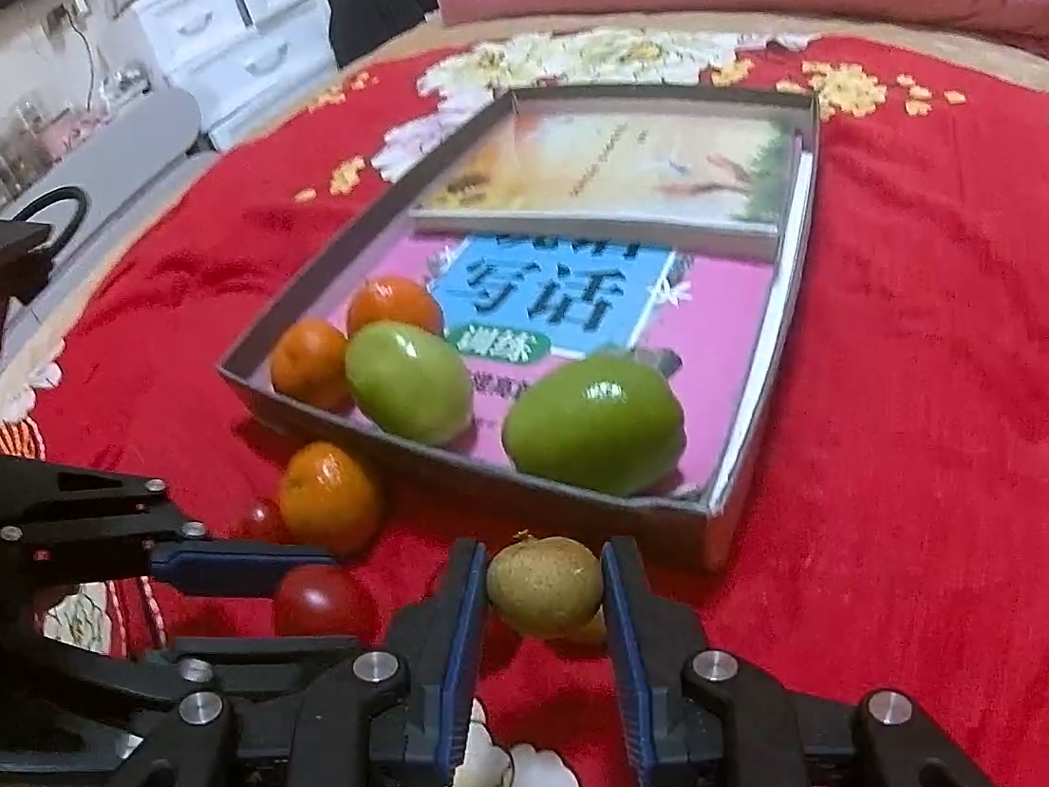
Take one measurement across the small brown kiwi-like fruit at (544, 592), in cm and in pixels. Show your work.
Actual span: about 2.0 cm
Opposite edges: (541, 539), (548, 637)
Apparent span = sqrt((548 - 541)^2 + (637 - 539)^2) = 98 px
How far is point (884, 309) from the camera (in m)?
0.21
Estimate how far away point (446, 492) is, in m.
0.20
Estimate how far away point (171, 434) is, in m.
0.26
